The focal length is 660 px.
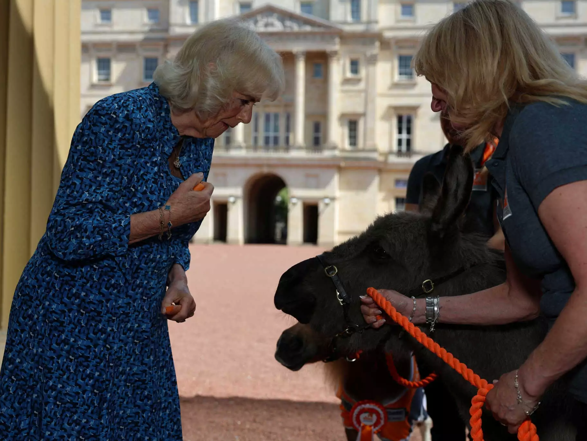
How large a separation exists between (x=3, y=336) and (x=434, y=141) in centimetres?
4286

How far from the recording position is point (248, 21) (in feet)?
10.3

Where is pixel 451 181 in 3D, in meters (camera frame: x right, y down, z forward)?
(0.58, -0.14, 2.41)

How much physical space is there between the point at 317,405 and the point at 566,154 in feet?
18.4

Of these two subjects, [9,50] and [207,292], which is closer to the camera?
[9,50]

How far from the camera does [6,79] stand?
608 cm

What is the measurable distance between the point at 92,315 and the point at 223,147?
44052 mm

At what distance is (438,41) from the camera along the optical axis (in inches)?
82.4

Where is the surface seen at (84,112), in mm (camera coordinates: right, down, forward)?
(-15077, -7775, 47132)

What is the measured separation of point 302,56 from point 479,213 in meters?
43.7

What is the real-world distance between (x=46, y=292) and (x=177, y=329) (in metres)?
9.64

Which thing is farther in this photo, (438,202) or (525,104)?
(438,202)

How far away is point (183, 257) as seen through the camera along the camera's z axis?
291 cm

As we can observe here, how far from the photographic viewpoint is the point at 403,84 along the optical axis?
46.3 meters

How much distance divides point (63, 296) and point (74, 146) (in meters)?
0.56

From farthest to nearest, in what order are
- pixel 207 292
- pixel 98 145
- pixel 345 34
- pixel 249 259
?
pixel 345 34, pixel 249 259, pixel 207 292, pixel 98 145

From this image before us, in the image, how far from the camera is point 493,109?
2003 millimetres

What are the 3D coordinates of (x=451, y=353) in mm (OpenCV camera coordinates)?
(584, 492, 2429)

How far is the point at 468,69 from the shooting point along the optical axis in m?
2.00

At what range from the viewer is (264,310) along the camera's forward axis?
13988 mm

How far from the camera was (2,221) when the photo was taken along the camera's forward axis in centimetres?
615

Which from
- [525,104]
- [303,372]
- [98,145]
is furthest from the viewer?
[303,372]
